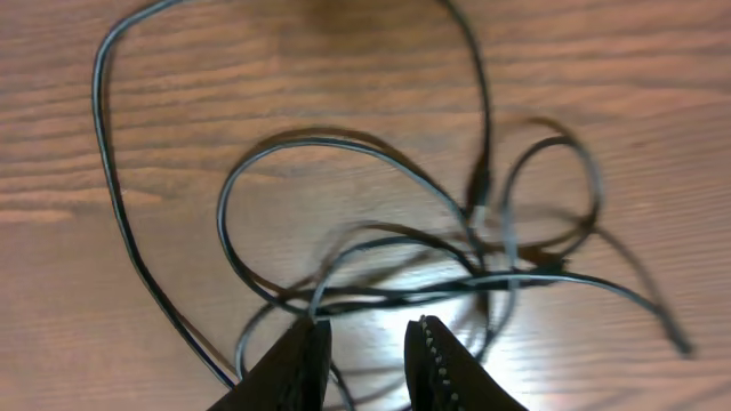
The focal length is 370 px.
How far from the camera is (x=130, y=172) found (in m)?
0.228

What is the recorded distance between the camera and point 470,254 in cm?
23.0

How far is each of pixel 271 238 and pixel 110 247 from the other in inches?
4.22

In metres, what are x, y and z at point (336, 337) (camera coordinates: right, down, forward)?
(-0.021, 0.087, 0.246)

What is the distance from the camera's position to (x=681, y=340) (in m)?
0.237

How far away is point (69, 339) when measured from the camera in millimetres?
255

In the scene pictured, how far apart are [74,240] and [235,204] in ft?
0.367

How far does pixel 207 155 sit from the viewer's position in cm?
22.4

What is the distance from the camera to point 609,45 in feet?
0.665

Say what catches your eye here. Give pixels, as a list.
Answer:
- crossing strands [377,247]

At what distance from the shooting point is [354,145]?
218 mm

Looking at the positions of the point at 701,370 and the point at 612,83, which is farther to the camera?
the point at 701,370

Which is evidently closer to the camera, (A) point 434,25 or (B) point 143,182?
(A) point 434,25

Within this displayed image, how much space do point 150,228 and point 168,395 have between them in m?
0.123

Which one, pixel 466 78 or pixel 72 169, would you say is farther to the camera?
pixel 72 169

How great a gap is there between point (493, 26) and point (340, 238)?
0.149 metres

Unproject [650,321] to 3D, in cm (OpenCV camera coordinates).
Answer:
(18.1, 7.4, 23.5)

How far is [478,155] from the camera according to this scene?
21.8 cm
